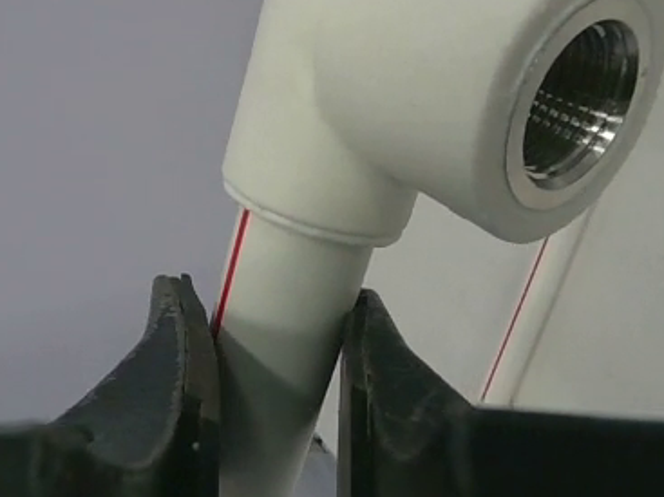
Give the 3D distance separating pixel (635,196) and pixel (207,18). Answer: About 34 centimetres.
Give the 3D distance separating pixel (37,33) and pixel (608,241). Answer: About 42 centimetres.
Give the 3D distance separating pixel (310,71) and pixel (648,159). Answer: About 43 centimetres.
